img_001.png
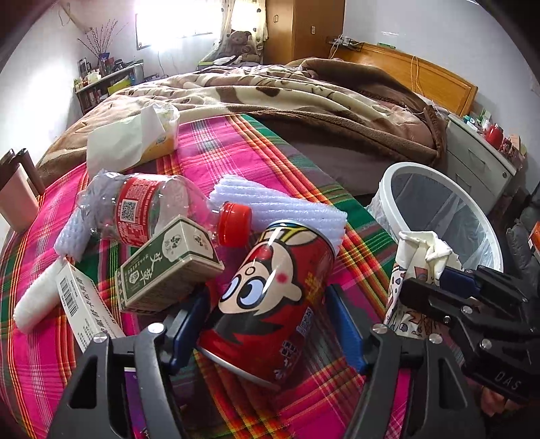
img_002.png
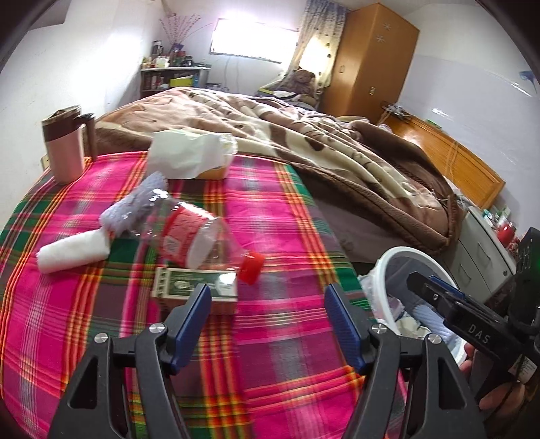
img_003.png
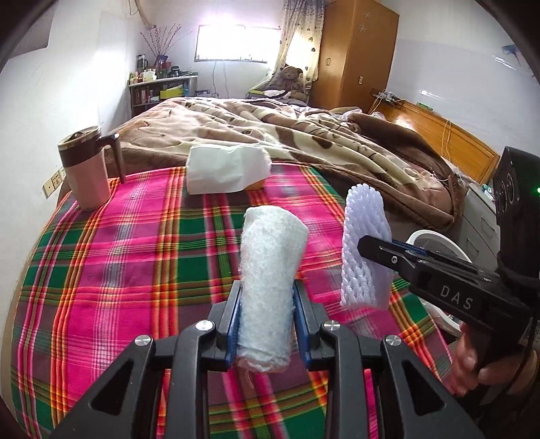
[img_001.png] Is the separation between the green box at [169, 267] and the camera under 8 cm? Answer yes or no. no
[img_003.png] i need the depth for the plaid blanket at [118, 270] approx. 20.4 cm
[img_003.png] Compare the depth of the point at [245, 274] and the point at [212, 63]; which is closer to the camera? the point at [245, 274]
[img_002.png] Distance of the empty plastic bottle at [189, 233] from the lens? approx. 16.8 cm
